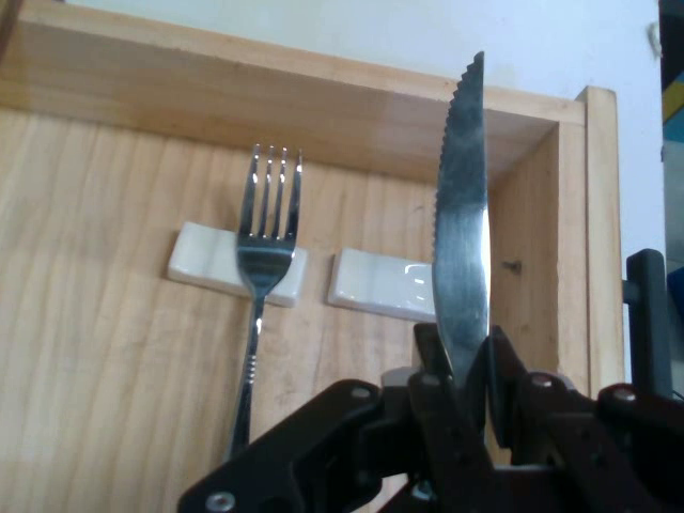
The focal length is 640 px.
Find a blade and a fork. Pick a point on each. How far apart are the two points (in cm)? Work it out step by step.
Blade: pixel (462, 219), depth ≈ 17.0 cm
Fork: pixel (264, 255), depth ≈ 35.9 cm
Difference across the image ≈ 7.6 cm
Depth difference = 35.9 - 17.0 = 18.9 cm
Straight-line distance = √(difference across the image² + depth difference²) = √(7.6² + 18.9²) = 20.4 cm
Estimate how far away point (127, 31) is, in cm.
32.5
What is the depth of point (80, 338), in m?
0.354
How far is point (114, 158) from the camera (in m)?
0.393
